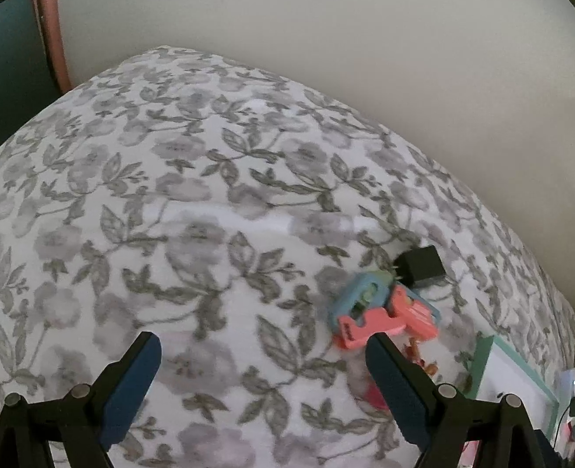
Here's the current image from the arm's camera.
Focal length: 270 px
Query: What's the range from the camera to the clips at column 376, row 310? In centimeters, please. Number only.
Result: 24
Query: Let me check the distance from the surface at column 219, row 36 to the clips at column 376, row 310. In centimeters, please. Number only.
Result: 63
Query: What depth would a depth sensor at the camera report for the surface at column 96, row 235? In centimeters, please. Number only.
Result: 24
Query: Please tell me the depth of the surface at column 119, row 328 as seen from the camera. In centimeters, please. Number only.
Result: 20
